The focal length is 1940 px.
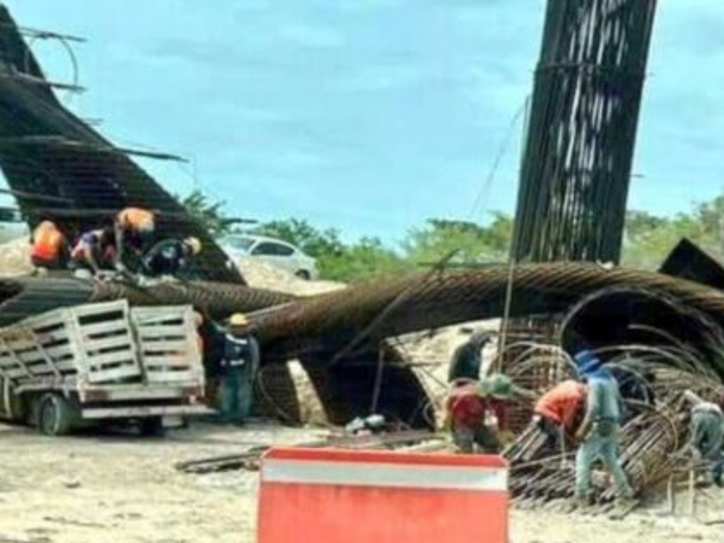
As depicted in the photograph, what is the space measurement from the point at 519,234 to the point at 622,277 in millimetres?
1968

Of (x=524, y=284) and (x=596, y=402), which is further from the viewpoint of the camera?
(x=524, y=284)

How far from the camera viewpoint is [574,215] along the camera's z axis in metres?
25.5

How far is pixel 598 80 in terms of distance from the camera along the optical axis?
24.9 m

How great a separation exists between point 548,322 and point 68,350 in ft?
21.1

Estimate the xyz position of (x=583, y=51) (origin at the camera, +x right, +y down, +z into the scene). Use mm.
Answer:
(2821, -2814, 24941)

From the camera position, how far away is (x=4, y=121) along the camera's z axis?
31.0m

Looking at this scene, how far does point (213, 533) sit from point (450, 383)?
9.36m

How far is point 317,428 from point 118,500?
1144 cm

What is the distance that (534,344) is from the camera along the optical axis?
22.7m

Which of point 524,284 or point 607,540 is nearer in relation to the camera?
point 607,540

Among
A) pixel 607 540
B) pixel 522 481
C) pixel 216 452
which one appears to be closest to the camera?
pixel 607 540

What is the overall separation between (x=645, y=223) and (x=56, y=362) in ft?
148

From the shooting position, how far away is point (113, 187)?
1208 inches

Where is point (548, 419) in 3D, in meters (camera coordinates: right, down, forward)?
(1.79, 1.42, 18.75)

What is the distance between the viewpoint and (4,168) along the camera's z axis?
3226 cm

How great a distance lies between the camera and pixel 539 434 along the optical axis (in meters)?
19.0

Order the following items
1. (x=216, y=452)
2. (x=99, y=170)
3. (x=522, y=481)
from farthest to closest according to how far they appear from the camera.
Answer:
(x=99, y=170)
(x=216, y=452)
(x=522, y=481)

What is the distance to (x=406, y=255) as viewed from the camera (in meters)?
66.7

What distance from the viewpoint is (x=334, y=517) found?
28.1ft

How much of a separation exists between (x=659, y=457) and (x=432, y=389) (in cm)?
1217

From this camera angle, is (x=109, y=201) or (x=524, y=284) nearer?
(x=524, y=284)

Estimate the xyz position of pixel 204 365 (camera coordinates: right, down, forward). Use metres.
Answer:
(-2.16, 1.30, 26.65)
